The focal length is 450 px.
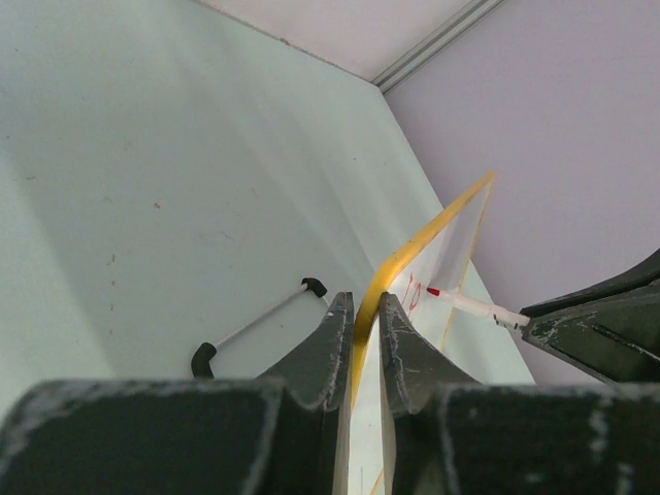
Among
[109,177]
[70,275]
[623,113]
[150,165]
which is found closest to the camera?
[70,275]

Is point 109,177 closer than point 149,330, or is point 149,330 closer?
point 149,330

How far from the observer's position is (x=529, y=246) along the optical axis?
2.467ft

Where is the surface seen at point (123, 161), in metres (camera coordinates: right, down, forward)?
(-0.144, -0.061, 0.326)

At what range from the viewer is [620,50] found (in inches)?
25.60

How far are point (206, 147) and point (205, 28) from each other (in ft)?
0.58

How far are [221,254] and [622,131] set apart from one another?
0.66 m

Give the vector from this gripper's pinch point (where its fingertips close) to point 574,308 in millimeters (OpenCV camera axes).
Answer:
(116, 13, 74)

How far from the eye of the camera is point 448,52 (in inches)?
31.63

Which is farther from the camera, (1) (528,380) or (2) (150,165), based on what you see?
(1) (528,380)

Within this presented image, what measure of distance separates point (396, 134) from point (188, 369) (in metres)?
0.62

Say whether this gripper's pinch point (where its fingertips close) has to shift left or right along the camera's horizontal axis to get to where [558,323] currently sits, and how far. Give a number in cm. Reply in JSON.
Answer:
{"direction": "right", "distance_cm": 10.7}

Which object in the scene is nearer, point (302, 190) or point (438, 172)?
point (302, 190)

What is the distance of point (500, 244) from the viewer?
780mm

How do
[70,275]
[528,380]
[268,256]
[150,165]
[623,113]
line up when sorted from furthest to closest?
[528,380] → [623,113] → [268,256] → [150,165] → [70,275]

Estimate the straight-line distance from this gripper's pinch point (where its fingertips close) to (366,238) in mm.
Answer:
385

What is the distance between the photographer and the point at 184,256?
12.75 inches

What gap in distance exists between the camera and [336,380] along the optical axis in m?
0.08

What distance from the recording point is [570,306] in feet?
0.74

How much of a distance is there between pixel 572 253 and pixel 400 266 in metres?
0.68

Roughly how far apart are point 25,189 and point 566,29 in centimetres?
77.4

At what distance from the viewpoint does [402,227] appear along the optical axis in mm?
625

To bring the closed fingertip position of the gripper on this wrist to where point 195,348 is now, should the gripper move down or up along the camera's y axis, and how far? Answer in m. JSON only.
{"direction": "down", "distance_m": 0.046}

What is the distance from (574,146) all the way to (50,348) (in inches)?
29.45

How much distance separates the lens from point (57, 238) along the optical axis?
0.27 meters

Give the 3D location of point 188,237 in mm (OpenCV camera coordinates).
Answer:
(-102, -7, 335)

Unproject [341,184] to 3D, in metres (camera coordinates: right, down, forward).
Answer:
(0.016, -0.078, 0.551)
